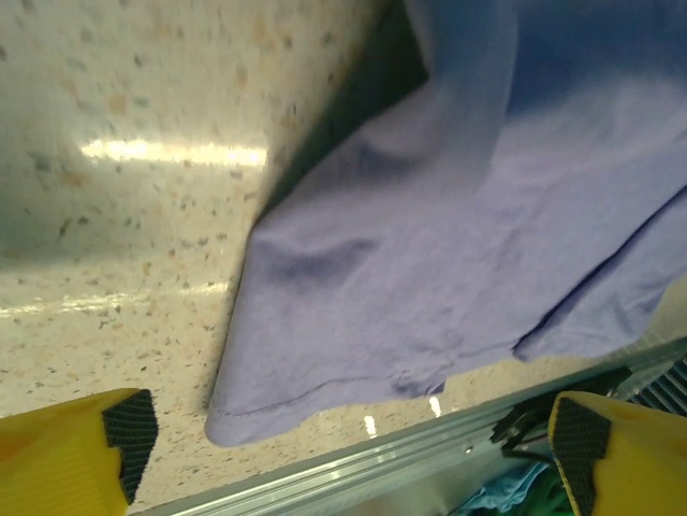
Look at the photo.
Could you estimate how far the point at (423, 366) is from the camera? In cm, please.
21.9 cm
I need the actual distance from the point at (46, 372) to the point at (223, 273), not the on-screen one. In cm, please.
5.9 cm
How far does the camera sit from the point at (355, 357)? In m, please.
0.187 m
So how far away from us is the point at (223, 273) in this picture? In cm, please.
12.2 cm
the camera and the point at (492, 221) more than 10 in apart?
No
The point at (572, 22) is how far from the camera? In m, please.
0.097 m
